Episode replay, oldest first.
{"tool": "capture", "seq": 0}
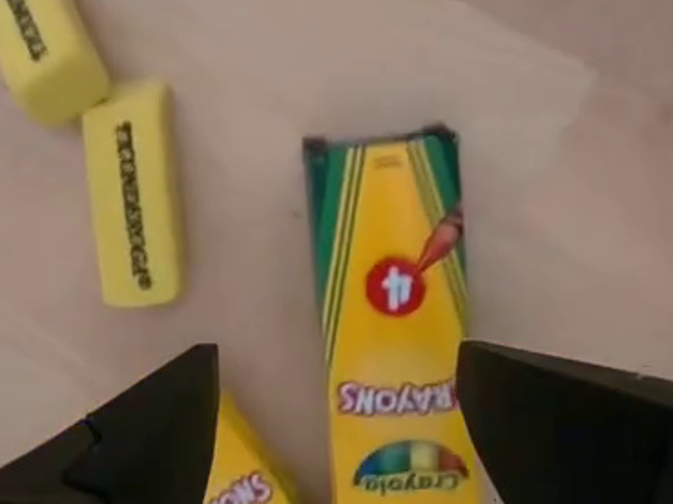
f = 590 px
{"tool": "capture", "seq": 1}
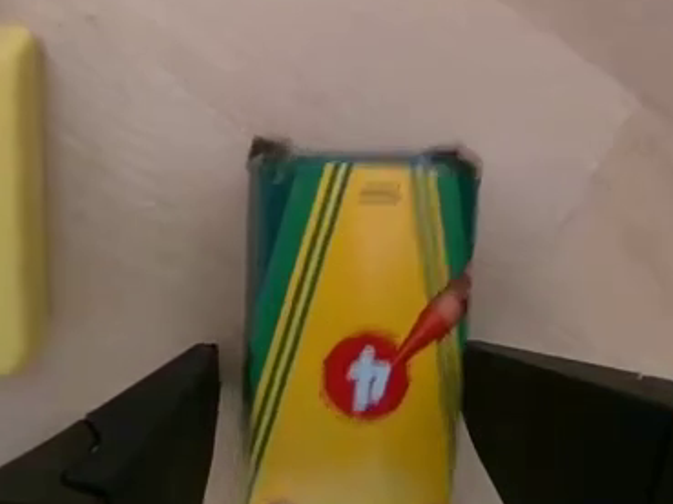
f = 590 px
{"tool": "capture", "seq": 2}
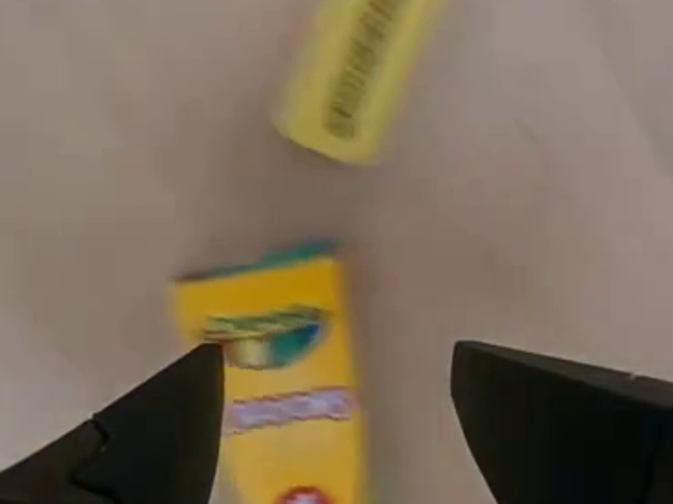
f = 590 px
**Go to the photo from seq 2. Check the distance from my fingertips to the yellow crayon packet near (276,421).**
3.0cm

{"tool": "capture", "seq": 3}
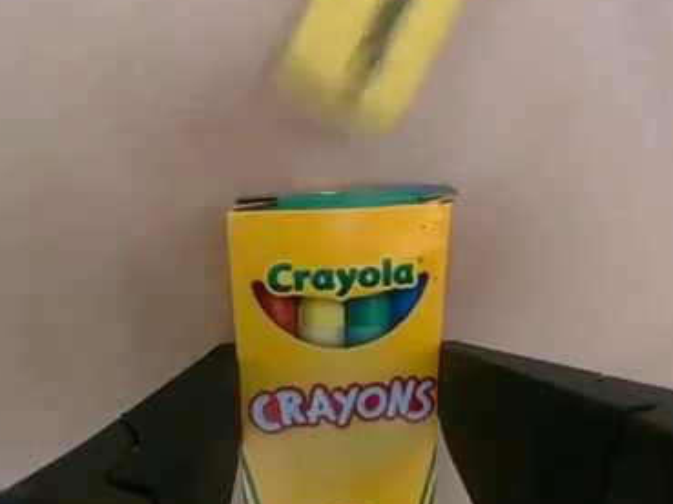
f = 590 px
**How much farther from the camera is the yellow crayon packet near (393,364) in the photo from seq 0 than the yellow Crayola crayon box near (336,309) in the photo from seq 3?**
4.9cm

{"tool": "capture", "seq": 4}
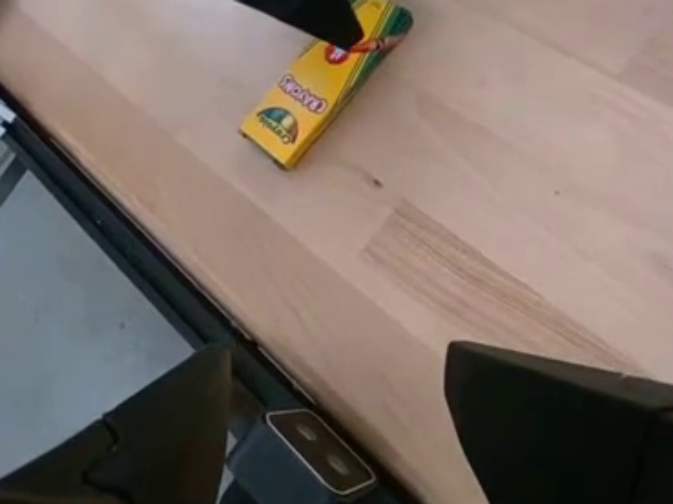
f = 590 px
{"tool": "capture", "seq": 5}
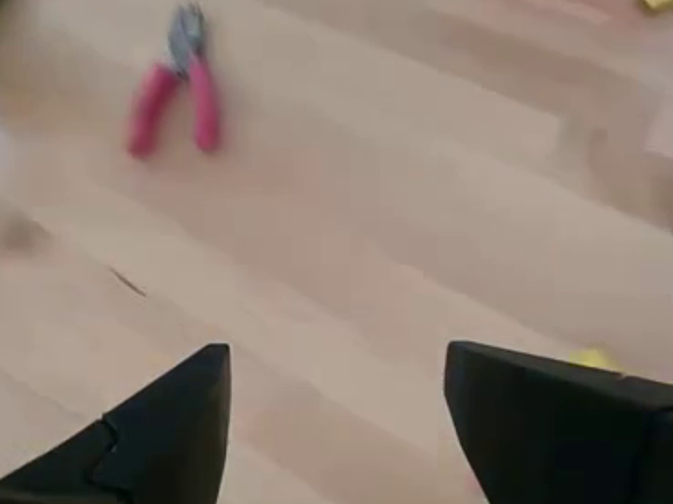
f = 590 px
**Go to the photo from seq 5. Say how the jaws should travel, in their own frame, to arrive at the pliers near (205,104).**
7.2cm to the left, 1.8cm up, 33.4cm forward

